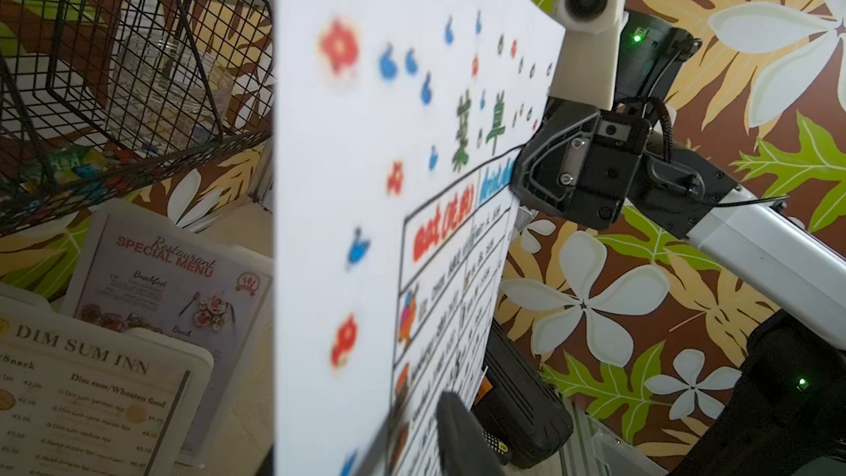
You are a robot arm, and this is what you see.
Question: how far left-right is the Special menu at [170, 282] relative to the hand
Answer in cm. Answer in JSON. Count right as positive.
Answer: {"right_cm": -19.1}

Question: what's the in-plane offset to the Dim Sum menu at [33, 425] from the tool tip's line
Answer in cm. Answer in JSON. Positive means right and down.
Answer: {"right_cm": -22.7, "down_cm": 15.4}

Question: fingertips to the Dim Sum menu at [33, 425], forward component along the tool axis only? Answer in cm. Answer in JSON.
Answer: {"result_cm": 10.0}

